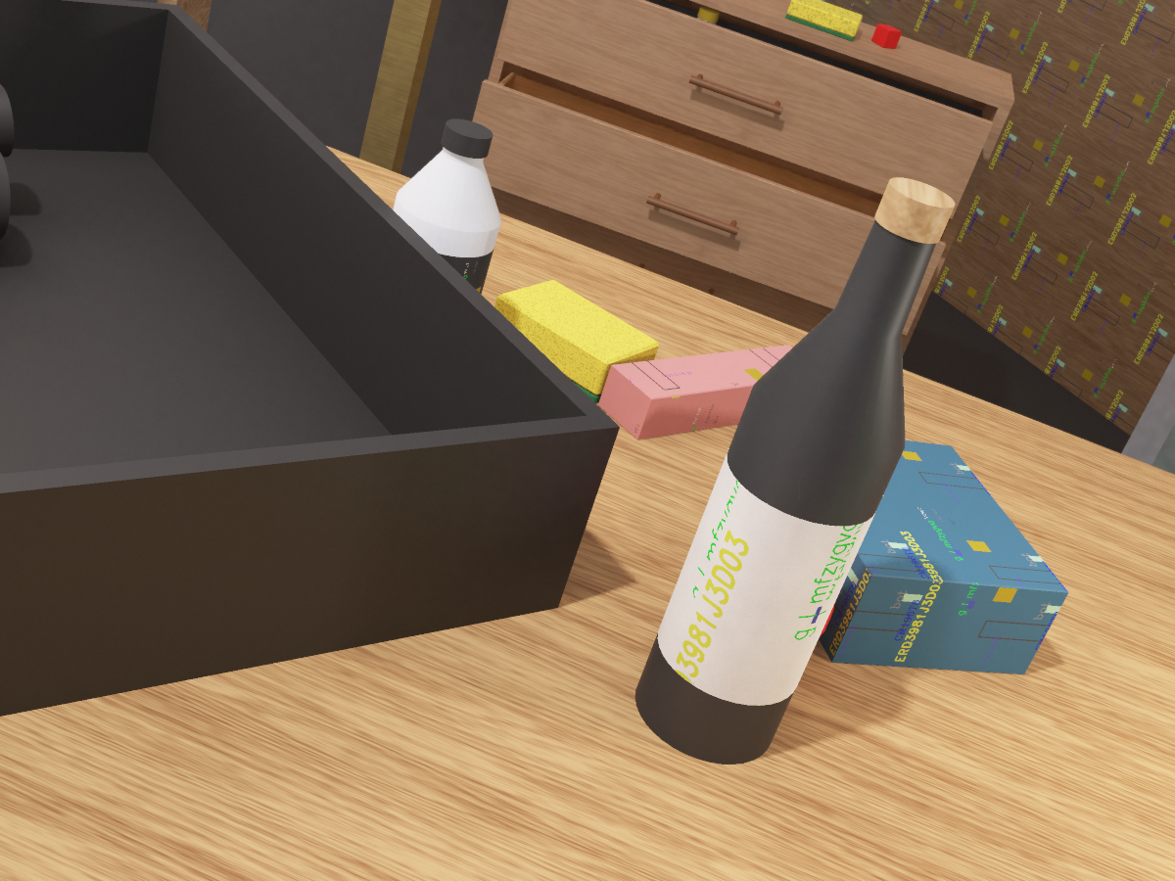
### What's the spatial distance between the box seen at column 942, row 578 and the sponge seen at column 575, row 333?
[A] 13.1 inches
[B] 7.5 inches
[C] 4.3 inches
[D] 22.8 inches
A

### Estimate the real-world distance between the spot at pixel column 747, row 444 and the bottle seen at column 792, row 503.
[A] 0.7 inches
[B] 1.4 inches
B

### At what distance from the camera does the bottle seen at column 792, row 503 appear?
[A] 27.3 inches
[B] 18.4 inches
A

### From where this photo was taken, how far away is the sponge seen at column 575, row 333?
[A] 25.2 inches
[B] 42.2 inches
B

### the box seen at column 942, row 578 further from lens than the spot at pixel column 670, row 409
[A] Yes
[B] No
B

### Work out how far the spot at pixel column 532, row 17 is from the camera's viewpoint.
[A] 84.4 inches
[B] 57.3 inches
A

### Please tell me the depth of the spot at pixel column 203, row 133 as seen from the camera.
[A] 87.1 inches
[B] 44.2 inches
B

